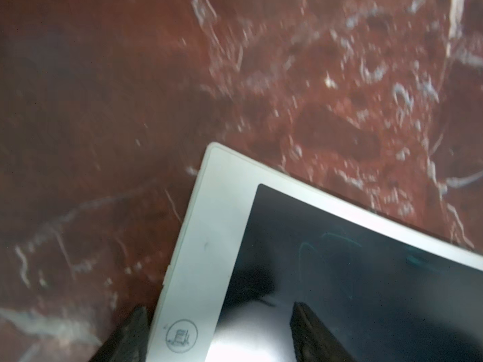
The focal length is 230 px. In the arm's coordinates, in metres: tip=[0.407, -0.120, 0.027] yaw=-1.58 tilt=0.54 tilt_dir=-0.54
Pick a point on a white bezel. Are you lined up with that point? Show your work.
White bezel: at (231, 175)
Spot straight below the gripper: (215, 302)
Offset right in the image ≈ 0.007 m
Offset up in the image ≈ 0.053 m
Image right, in the arm's axes = (cos(yaw), sin(yaw)) = (cos(-1.58), sin(-1.58)) = (-0.009, -1.000)
Image up, in the arm's axes = (-sin(yaw), cos(yaw)) = (1.000, -0.009)
Move = offset right · image right + offset up · image up = 0.007 · (-0.009, -1.000) + 0.053 · (1.000, -0.009) = (0.053, -0.007) m
Goal = tip + move = (0.407, -0.120) + (0.053, -0.007) = (0.460, -0.127) m
Distance to move = √(0.053² + (-0.007)²) = 0.053 m
Lined up (within 0.02 m)? 0.053 ≥ 0.02, so no
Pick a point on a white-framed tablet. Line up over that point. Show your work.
White-framed tablet: at (416, 302)
Spot straight below the gripper: (215, 302)
Offset right in the image ≈ 0.119 m
Offset up in the image ≈ -0.015 m
Image right, in the arm's axes = (cos(yaw), sin(yaw)) = (cos(-1.58), sin(-1.58)) = (-0.009, -1.000)
Image up, in the arm's axes = (-sin(yaw), cos(yaw)) = (1.000, -0.009)
Move = offset right · image right + offset up · image up = 0.119 · (-0.009, -1.000) + (-0.015) · (1.000, -0.009) = (-0.016, -0.119) m
Goal = tip + move = (0.407, -0.120) + (-0.016, -0.119) = (0.391, -0.239) m
Distance to move = √((-0.016)² + (-0.119)²) = 0.120 m
Lined up to begin with (within 0.02 m)? 0.120 ≥ 0.02, so no
